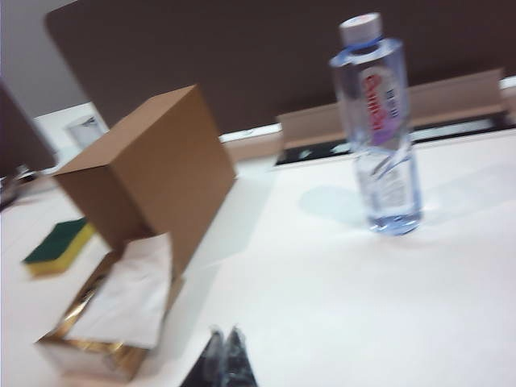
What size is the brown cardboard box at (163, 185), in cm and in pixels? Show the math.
Actual span ~ 23.0 cm
Edge pixels: (102, 235), (219, 141)
Span in pixels = sqrt((219 - 102)**2 + (235 - 141)**2) = 150 px
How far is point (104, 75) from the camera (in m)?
0.759
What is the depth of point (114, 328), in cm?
36.2
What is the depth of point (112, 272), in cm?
42.2
